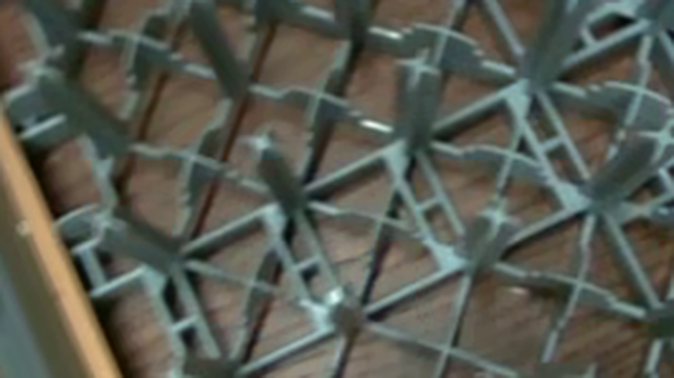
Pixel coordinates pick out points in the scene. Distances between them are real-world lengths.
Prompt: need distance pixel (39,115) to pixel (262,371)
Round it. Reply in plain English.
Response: Approximately 5 inches.

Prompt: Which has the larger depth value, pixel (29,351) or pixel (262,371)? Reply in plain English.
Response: It's pixel (262,371).

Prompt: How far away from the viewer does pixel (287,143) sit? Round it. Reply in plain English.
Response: Depth: 13 inches.

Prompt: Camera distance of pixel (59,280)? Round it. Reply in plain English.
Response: Estimated at 12 inches.

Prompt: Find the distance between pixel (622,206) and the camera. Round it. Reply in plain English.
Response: That's 12 inches.

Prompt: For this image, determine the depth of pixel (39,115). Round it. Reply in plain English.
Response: It's roughly 13 inches from the lens.

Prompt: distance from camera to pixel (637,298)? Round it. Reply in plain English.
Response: The depth is 12 inches.

